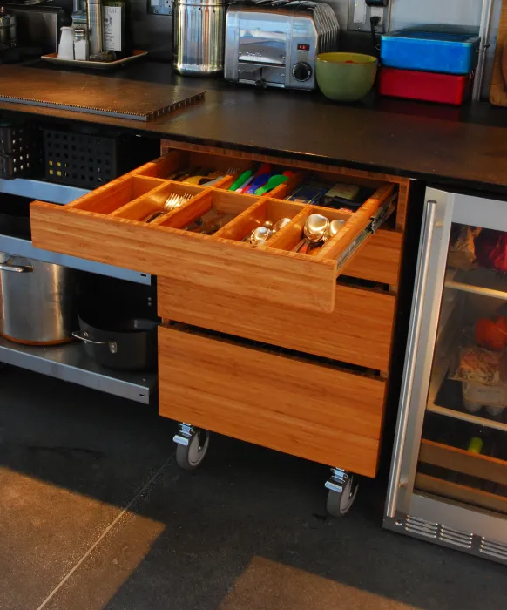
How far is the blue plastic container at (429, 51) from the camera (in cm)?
223.4
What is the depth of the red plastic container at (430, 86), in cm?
227.0
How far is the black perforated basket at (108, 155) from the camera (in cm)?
206.6
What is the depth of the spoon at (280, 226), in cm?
164.9
